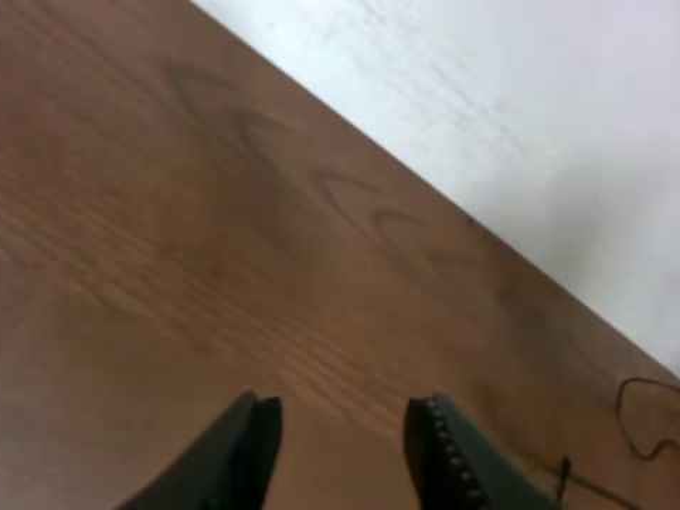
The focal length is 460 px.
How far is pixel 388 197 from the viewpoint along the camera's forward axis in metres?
0.615

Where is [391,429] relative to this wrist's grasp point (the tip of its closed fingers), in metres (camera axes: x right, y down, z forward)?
(0.058, 0.162, 0.419)

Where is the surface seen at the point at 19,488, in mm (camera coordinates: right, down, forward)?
(-232, 168, 331)

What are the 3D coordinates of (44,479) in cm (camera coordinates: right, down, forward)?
(-21.9, 16.7, 34.0)

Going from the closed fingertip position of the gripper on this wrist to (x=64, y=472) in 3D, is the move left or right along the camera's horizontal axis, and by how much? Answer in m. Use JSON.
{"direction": "left", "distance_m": 0.209}

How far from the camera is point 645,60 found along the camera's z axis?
17.11 inches

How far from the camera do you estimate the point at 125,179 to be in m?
0.433

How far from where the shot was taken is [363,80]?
0.551 metres

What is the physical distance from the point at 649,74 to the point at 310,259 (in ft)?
1.282

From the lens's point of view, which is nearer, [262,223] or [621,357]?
[262,223]

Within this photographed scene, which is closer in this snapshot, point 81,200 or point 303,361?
point 81,200

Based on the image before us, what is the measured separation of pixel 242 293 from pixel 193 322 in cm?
5.7

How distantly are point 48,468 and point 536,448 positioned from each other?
1.908 ft

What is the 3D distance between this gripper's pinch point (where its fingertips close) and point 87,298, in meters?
0.363

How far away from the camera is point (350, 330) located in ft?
1.715

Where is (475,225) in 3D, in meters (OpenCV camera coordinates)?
(0.206, -0.044, 0.699)

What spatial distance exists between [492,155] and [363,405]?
35.0 cm

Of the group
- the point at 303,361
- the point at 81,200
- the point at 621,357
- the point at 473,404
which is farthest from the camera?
the point at 621,357

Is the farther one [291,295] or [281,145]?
[281,145]

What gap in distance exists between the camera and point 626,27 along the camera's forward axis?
416mm

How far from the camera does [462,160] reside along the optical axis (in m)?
0.613

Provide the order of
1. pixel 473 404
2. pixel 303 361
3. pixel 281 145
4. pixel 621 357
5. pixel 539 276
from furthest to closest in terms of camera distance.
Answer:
pixel 621 357 → pixel 539 276 → pixel 473 404 → pixel 281 145 → pixel 303 361

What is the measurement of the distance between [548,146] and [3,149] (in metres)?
0.562

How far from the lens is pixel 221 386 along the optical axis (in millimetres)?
428

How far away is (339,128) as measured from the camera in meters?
0.601

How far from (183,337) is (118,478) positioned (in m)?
0.121

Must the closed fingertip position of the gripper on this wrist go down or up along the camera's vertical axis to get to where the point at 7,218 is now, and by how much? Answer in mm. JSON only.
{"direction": "up", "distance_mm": 63}
